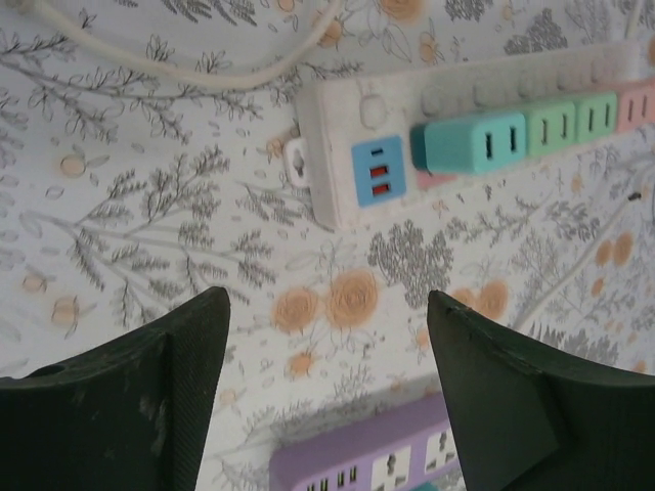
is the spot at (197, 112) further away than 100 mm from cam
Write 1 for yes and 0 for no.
1
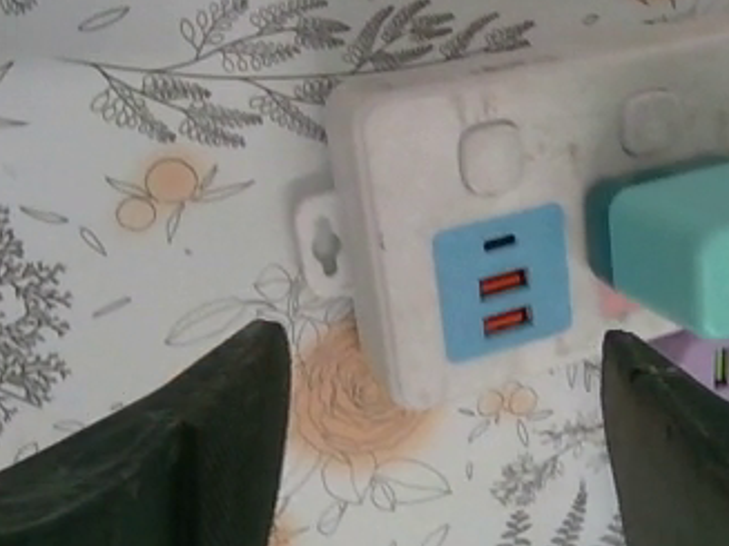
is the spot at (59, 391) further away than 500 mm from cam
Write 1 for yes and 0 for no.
0
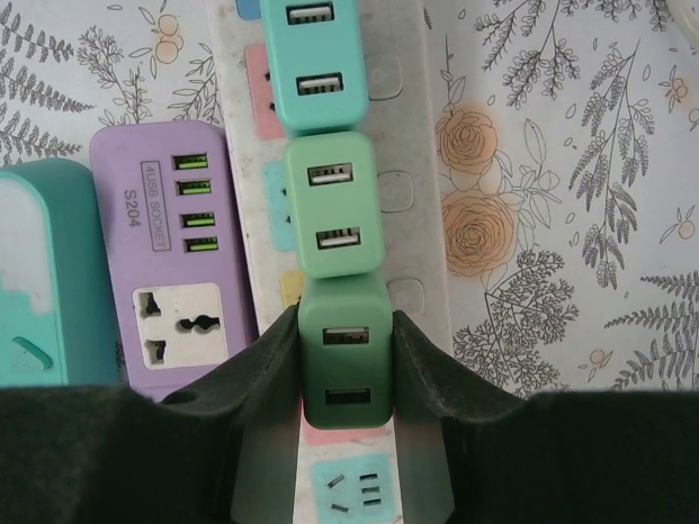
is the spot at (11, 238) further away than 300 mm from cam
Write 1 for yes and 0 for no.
0
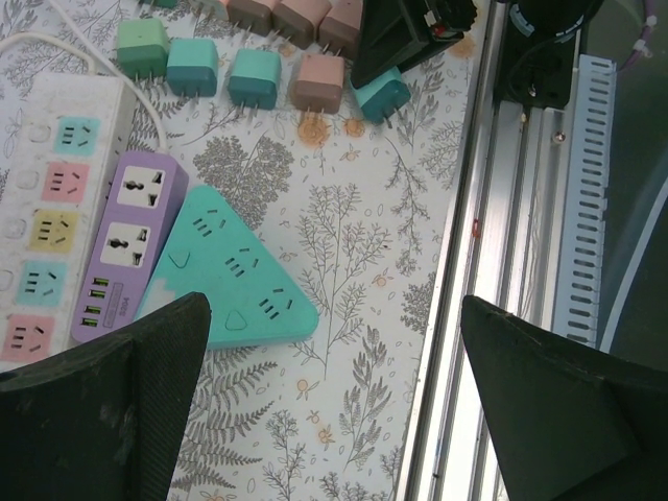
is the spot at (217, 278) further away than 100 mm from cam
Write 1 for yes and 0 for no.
1
